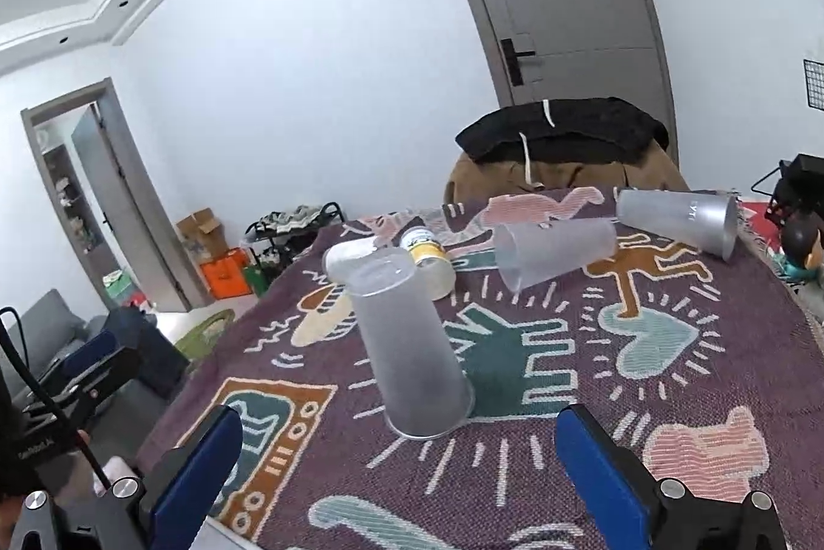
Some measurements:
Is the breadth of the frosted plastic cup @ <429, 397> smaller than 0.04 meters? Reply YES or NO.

NO

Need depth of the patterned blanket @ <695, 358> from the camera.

Its depth is about 26.2 centimeters.

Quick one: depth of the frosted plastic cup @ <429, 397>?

Approximately 29.4 centimeters.

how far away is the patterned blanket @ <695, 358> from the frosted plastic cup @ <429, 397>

Around 25.5 centimeters.

